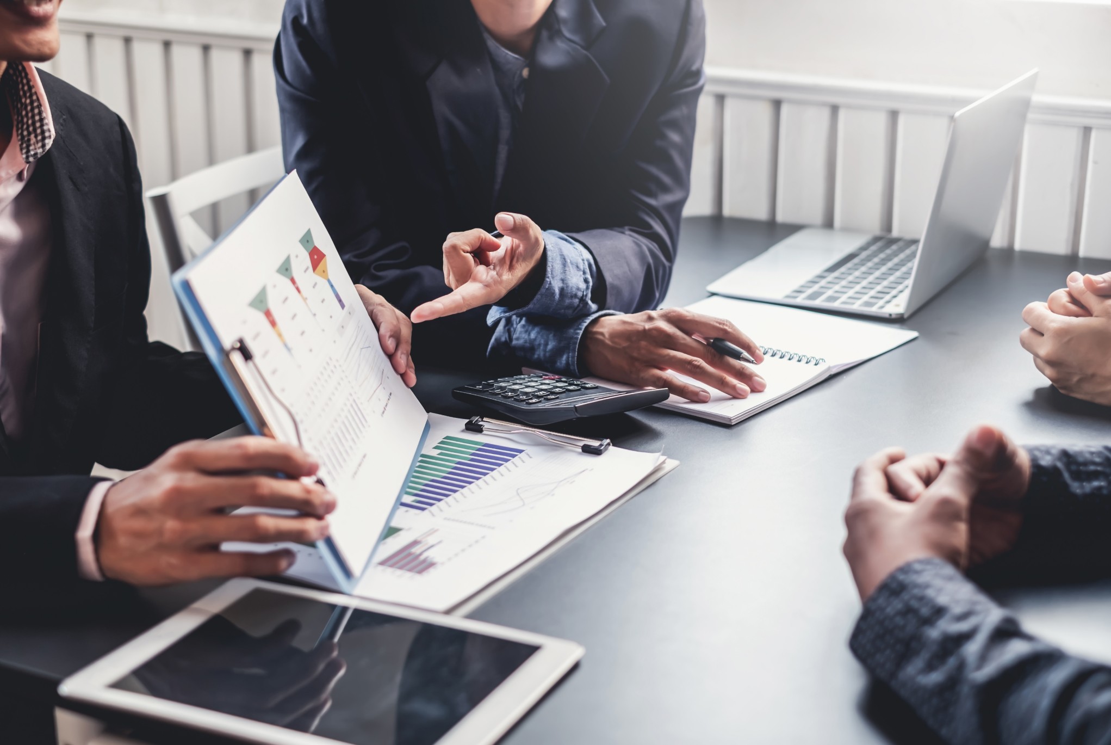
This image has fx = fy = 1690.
**Let me know the depth of the metal clipboard clip at (x=539, y=432).**
134cm

**Let me know the depth of the colorful chart page at (x=314, y=359).**
117cm

**Let me know the depth of the black blazer sleeve at (x=153, y=368).**
149cm

**Let me know the depth of point (x=480, y=155).**
170cm

**Let me know the depth of the calculator at (x=556, y=397).**
137cm

**Let me know the depth of point (x=336, y=614).**
110cm

